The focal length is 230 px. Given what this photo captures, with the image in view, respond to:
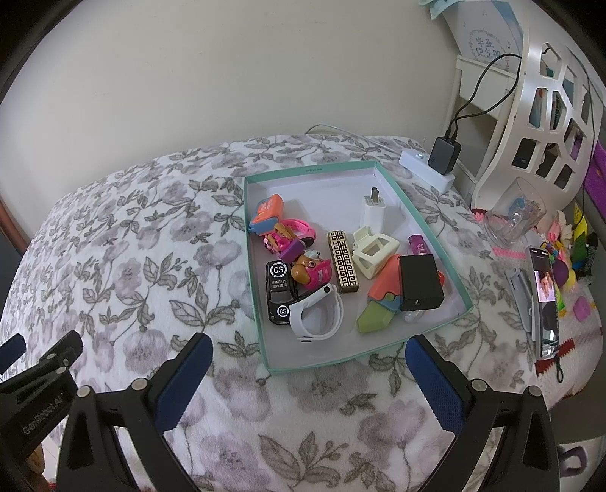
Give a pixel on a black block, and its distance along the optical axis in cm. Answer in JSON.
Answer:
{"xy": [420, 282], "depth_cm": 20.8}

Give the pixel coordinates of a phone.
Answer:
(545, 299)

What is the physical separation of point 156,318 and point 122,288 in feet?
0.317

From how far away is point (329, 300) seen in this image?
25.1 cm

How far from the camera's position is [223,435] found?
17.2 cm

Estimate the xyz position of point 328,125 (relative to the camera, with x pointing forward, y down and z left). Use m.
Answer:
(0.489, -0.344, -0.050)

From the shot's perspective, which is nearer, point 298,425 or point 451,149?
point 298,425

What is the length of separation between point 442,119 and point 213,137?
0.629 m

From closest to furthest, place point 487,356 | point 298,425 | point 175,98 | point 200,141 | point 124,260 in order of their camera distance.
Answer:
point 298,425, point 487,356, point 124,260, point 175,98, point 200,141

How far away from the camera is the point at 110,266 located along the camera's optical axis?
290 mm

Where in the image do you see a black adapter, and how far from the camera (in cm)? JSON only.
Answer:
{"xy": [443, 155], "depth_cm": 33.7}

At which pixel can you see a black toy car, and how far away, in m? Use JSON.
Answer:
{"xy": [279, 293], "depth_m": 0.234}

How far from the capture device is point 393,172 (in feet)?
1.343

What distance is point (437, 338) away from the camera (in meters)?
0.226

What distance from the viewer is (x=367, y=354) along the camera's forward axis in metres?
0.216

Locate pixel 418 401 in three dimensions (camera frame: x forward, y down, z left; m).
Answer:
(0.188, 0.136, -0.112)

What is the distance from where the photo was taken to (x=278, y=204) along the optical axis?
0.997ft

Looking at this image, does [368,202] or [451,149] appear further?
[451,149]

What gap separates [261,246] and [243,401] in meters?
0.191

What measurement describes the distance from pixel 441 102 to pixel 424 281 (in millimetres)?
567

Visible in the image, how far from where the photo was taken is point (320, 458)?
162 millimetres

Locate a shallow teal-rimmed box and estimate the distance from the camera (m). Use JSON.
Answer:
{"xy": [261, 303], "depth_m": 0.258}

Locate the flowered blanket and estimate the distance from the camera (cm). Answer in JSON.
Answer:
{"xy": [133, 246], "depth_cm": 31.4}
